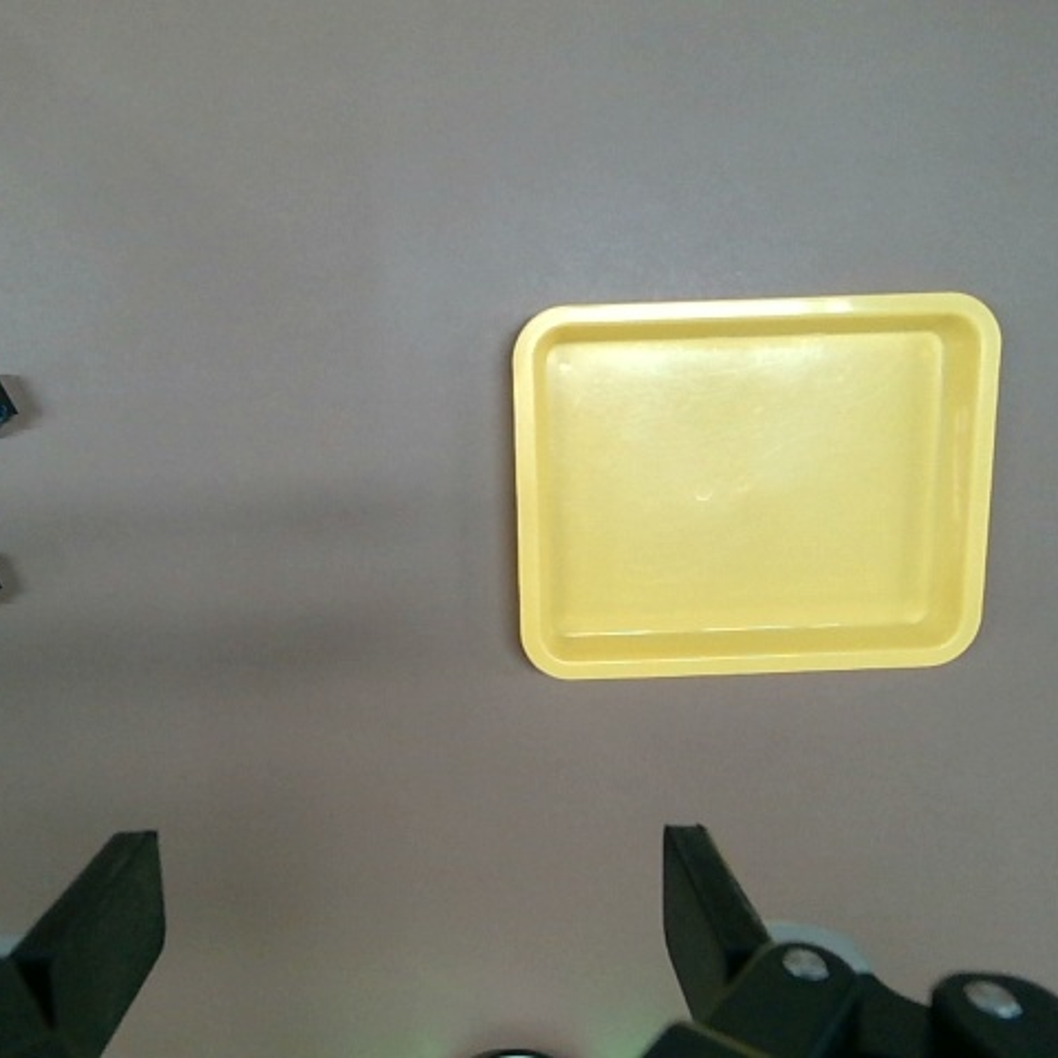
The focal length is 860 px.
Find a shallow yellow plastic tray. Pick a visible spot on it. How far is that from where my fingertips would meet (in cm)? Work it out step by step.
Where the fingertips would meet: pixel (414, 843), depth ≈ 16.4 cm
Shallow yellow plastic tray: pixel (757, 474), depth ≈ 61.8 cm
Ahead = object depth - fingertip depth = 61.8 - 16.4 = 45.4 cm
Right of the fingertips ≈ 21.9 cm
Down from the fingertips ≈ -10.2 cm
Straight-line distance = √(ahead² + right² + down²) = √(45.4² + 21.9² + (-10.2)²) = 51.4 cm
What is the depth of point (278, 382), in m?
0.608
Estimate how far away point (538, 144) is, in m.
0.577
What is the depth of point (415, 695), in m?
0.650
